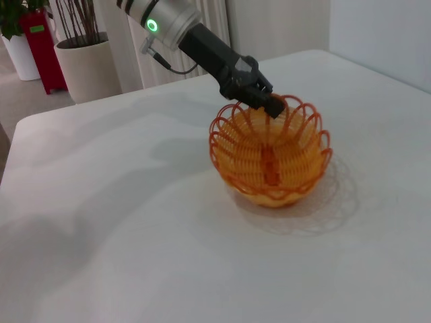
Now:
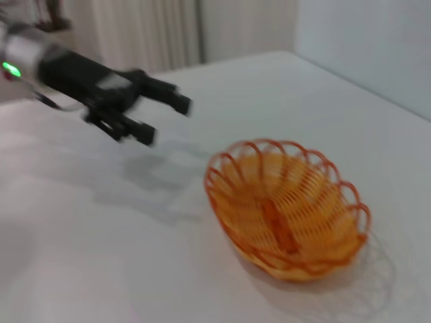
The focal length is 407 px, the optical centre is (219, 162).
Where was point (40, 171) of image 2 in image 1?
[91, 169]
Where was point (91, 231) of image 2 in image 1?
[142, 221]
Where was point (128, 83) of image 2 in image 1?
moved
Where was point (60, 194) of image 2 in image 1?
[111, 189]
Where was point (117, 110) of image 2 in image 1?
moved
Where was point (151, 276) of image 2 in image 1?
[199, 260]
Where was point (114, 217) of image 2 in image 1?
[162, 208]
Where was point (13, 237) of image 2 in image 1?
[71, 227]
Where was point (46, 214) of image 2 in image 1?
[99, 206]
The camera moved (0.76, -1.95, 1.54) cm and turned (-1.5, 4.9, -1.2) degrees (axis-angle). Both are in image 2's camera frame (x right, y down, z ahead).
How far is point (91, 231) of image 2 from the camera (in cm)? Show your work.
Same point in image 1: (142, 221)
Lens distortion: small
Without the rotation = (142, 221) rotated by (1.5, -4.9, 1.2) degrees = (104, 209)
Parallax in y = 209 - 231 = -22 px
Pixels from centre = 209 - 162 = 47 px
Depth = (focal length * move down - pixels from centre * move ahead) / parallax = (407 * (-1.95) - 47 * 1.54) / (-22) = (-793.65 - 72.38) / (-22) = -866.03 / (-22) = 39.4 cm
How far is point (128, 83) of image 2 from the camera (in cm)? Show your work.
Same point in image 1: it moved, so can't triangulate
Depth by eye ~ 40.4 cm
